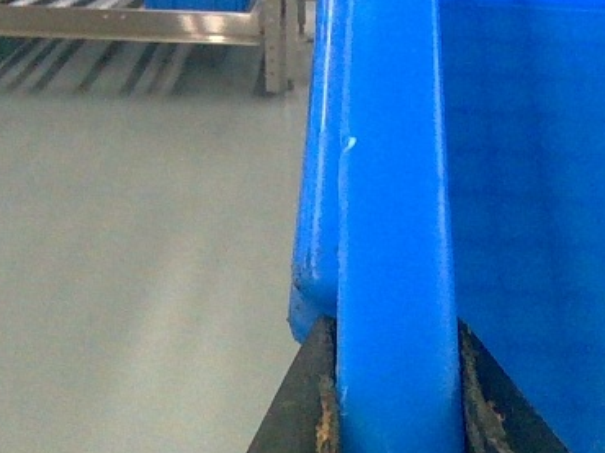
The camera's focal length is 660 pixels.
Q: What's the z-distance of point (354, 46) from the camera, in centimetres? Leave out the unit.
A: 10.8
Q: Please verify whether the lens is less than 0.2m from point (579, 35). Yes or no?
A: No
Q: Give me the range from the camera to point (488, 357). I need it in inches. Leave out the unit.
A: 3.1
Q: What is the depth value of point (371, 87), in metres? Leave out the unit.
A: 0.103
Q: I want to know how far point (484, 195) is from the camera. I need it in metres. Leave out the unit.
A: 0.271
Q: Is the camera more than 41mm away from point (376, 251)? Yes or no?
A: Yes
